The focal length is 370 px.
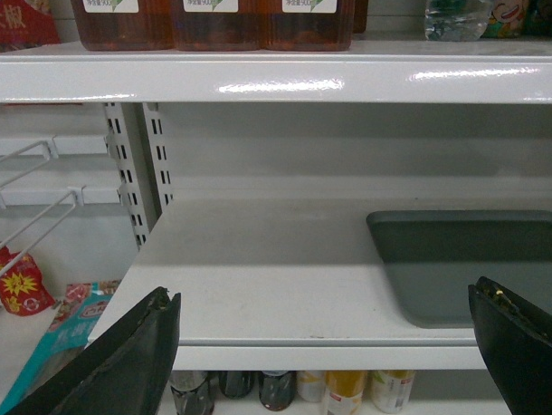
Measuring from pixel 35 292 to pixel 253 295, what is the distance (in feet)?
1.764

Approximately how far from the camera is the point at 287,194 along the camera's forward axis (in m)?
0.693

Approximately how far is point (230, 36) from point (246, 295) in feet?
0.999

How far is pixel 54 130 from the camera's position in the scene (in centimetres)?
62.8

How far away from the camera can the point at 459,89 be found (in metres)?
0.265

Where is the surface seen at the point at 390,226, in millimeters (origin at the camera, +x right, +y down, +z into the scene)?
(189, 32, 598)

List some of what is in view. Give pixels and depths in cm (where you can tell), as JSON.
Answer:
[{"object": "silver tray", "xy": [480, 261]}, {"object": "shelf", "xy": [262, 261], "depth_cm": 53.0}]

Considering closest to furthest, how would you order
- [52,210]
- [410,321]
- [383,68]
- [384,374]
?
[383,68]
[410,321]
[384,374]
[52,210]

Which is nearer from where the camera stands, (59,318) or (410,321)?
(410,321)

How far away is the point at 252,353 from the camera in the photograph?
1.304 ft

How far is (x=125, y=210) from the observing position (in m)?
0.719

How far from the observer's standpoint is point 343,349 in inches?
15.45

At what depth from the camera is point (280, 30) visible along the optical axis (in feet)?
0.949

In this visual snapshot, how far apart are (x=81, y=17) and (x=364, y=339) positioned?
397mm

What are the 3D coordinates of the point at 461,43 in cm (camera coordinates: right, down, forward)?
(17.9, -15.8, 34.8)

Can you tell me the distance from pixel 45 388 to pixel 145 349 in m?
0.021

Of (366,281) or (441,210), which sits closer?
(366,281)

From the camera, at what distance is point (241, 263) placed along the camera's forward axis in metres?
0.528
